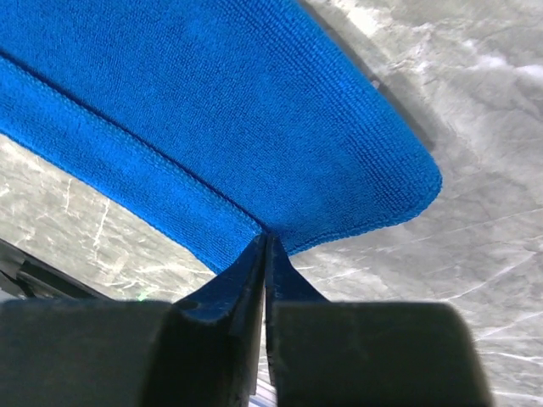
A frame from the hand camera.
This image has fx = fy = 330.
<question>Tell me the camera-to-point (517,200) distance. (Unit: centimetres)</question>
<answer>11.5 centimeters.</answer>
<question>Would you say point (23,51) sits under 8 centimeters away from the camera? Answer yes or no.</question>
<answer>No.</answer>
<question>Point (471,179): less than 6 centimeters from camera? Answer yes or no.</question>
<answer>No.</answer>
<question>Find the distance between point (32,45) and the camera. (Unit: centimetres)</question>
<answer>12.1 centimeters.</answer>
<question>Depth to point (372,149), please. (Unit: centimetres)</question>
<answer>10.5 centimeters.</answer>
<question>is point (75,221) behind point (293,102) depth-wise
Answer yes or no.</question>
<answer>Yes.</answer>
